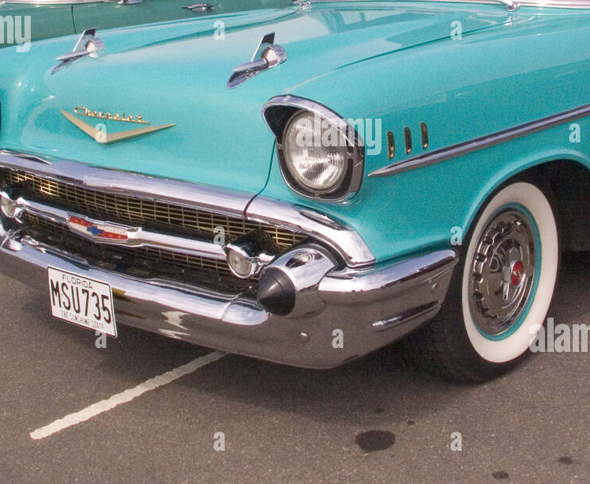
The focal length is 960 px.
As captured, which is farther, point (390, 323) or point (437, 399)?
point (437, 399)

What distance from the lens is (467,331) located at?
2.91 meters

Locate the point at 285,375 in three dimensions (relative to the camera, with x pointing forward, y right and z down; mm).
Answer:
(3211, -30, 436)

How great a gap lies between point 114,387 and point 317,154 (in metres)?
1.18

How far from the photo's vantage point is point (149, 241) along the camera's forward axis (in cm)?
279

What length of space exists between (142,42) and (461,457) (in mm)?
1817

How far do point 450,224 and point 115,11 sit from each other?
3.47 m

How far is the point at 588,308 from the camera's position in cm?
364

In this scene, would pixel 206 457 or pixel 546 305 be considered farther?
pixel 546 305

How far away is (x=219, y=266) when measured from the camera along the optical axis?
2.69m

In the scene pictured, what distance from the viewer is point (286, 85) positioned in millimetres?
2651

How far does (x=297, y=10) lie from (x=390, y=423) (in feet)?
6.16

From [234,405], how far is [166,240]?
1.99ft

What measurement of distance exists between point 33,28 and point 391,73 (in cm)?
321

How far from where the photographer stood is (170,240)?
9.00 feet

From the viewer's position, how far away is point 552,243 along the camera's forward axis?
3221 mm

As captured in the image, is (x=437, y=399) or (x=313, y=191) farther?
(x=437, y=399)

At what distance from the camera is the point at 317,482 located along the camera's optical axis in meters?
2.58

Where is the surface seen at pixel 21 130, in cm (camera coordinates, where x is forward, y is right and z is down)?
(327, -92, -37)

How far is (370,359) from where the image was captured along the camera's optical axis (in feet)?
10.7

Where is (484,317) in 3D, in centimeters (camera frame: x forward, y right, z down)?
(304, 60, 24)
